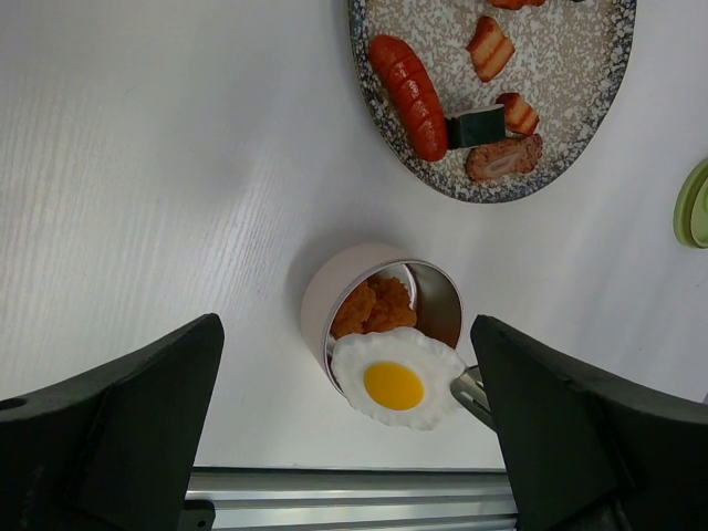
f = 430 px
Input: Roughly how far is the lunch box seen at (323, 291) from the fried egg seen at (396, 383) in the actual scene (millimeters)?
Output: 83 millimeters.
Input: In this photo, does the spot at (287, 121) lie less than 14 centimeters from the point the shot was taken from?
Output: Nope.
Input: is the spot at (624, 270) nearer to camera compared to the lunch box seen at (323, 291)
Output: Nope.
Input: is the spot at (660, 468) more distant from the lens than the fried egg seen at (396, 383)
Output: Nope.
